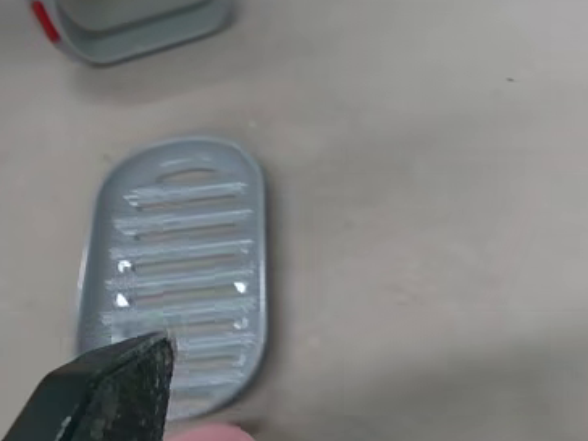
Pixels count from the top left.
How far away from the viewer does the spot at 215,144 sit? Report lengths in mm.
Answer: About 218 millimetres
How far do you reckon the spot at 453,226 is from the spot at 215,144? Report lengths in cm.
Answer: About 8.4 centimetres
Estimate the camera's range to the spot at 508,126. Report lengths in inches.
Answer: About 8.1 inches
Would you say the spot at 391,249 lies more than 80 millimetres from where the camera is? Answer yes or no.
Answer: Yes
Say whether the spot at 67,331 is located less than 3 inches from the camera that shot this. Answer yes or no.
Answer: No
